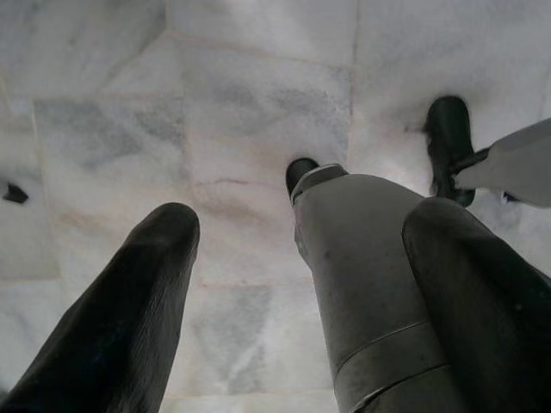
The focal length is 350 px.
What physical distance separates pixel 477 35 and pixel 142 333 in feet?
2.15

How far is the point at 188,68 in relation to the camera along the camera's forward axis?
0.55 metres

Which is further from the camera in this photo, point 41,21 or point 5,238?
point 5,238

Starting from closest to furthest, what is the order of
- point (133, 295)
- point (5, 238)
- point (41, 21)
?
point (133, 295)
point (41, 21)
point (5, 238)

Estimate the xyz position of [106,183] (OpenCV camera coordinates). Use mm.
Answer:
(-296, -47, 591)

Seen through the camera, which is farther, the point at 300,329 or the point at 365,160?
the point at 300,329

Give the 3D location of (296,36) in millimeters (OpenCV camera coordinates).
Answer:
(27, -271, 536)

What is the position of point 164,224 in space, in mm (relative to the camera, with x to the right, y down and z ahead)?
(-28, 3, 85)

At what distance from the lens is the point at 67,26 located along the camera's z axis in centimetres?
52.9

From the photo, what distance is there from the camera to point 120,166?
1.916 feet

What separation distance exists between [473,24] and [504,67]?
86mm

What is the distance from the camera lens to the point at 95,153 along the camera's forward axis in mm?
578

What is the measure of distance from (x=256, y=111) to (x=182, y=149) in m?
0.14

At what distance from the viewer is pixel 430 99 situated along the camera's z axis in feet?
1.85

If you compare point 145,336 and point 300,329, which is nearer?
point 145,336

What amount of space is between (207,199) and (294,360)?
1.154ft

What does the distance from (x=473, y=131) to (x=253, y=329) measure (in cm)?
52.1

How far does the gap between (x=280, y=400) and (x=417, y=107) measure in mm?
605

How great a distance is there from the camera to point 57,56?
1.771ft

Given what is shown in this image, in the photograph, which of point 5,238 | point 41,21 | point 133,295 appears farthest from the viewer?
point 5,238

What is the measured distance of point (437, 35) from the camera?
1.769 feet

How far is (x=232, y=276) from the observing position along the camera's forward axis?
630 millimetres

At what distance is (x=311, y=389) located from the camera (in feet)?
2.26
